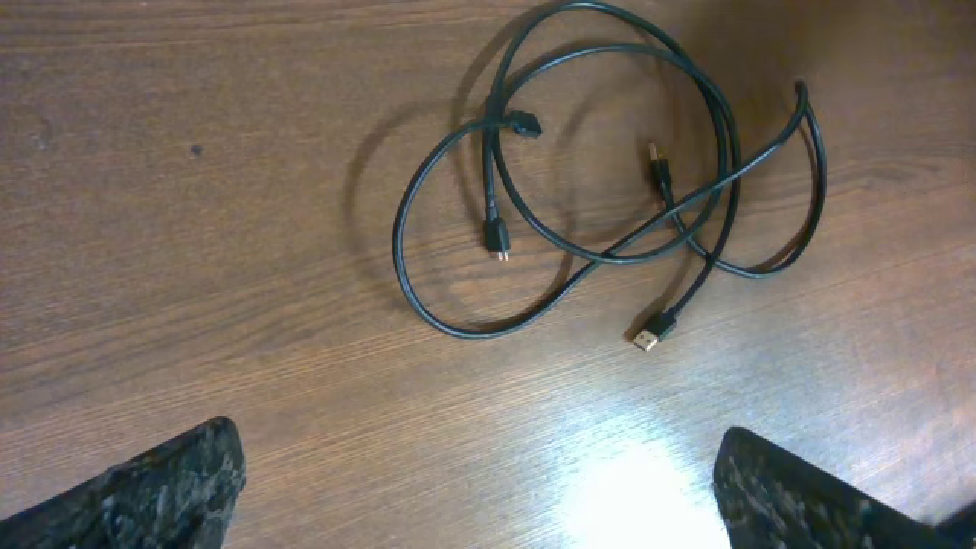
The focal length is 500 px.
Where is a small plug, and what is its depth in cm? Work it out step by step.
Pixel: (496, 231)
Endpoints: (493, 221), (500, 260)
Size in the image = sqrt((500 - 493)**2 + (260 - 221)**2) = 40 px
Real size ~ 2.5 cm
Depth = focal length * real size / size in the image = 500 * 2.5 / 40 = 31.2 cm
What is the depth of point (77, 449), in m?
0.243
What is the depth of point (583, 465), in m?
0.333
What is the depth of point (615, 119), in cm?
34.7
